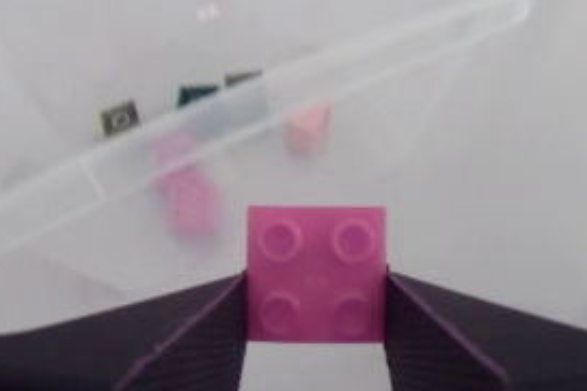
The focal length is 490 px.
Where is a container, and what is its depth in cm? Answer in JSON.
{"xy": [55, 42], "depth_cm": 28.3}
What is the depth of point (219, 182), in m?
0.251
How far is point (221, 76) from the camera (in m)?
0.393
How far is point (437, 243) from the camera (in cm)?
32.3
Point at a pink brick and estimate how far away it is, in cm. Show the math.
Position in the image: (316, 262)
Endpoints: (244, 274), (385, 274)
Apparent span = 385 − 244 = 141 px
Physical span ≈ 3.0 cm
Distance from the camera = focal length × physical span ÷ apparent span = 490 × 3.0 ÷ 141 = 10.4 cm
